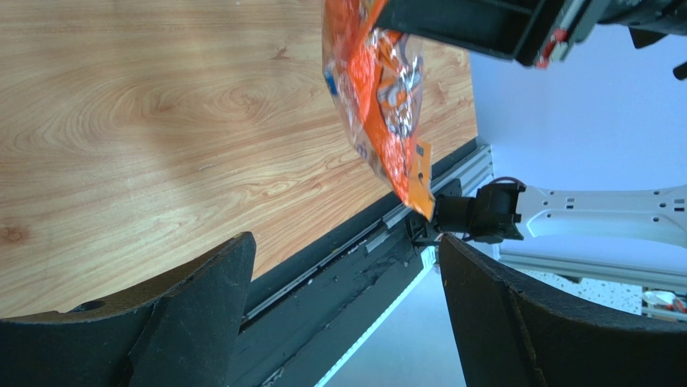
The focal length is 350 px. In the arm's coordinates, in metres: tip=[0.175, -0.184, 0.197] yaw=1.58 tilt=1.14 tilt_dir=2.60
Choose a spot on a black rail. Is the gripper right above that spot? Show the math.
Black rail: at (346, 258)
Going straight down, the gripper lands at: (166, 221)
Gap right in the picture ≈ 0.221 m
Gap up in the picture ≈ -0.055 m
Picture right, in the arm's axes = (cos(yaw), sin(yaw)) = (cos(1.58), sin(1.58)) = (-0.009, 1.000)
Picture up, in the arm's axes = (-sin(yaw), cos(yaw)) = (-1.000, -0.009)
Move = gap right * picture right + gap up * picture up = 0.221 * (-0.009, 1.000) + (-0.055) * (-1.000, -0.009) = (0.053, 0.221) m
New position = tip + move = (0.175, -0.184) + (0.053, 0.221) = (0.228, 0.037) m
Length of the move = sqrt(0.053^2 + 0.221^2) = 0.227 m
Lined up (within 0.02 m)? 0.227 >= 0.02, so no
